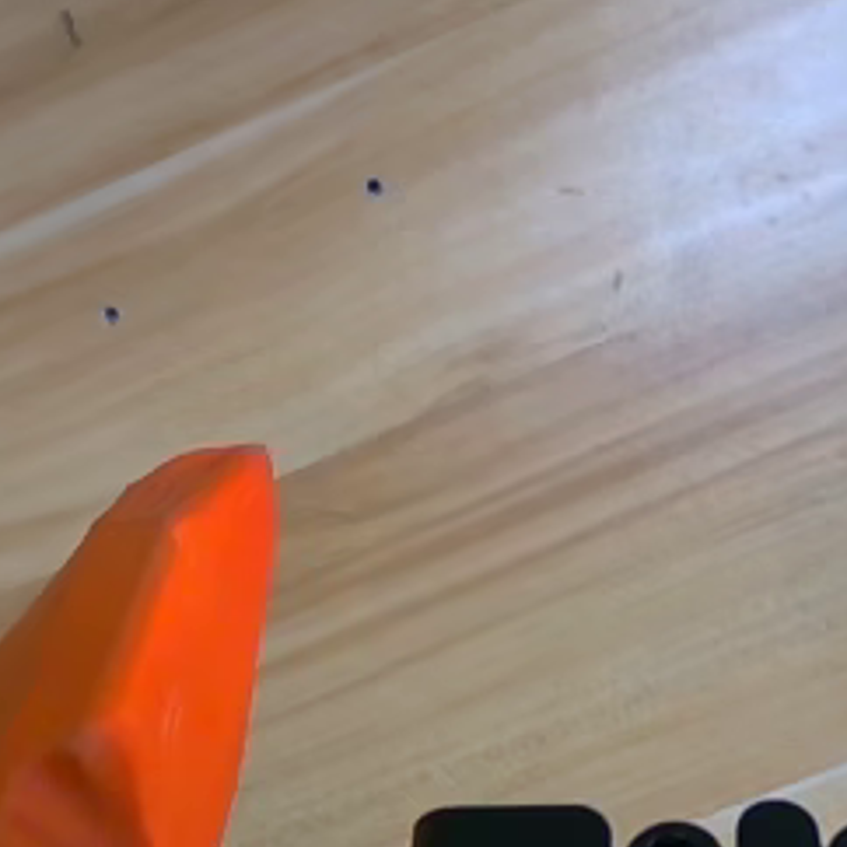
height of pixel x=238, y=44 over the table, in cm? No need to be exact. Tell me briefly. Its height is 0 cm.
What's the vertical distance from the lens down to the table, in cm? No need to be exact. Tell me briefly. It's 30 cm up.
